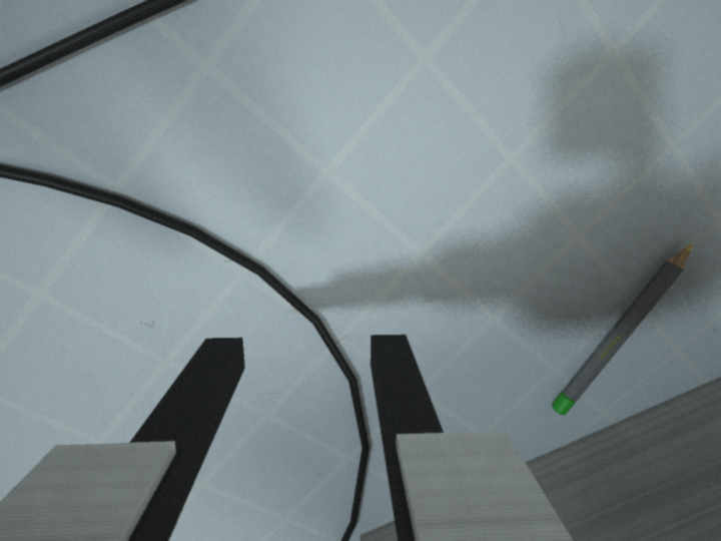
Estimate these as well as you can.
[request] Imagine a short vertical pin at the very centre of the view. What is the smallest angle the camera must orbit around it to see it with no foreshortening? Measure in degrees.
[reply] 64 deg
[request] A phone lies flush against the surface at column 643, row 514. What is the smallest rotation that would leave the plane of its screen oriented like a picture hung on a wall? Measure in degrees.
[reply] 0 deg
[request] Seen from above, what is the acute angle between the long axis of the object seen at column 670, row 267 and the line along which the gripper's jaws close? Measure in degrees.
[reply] 62 deg
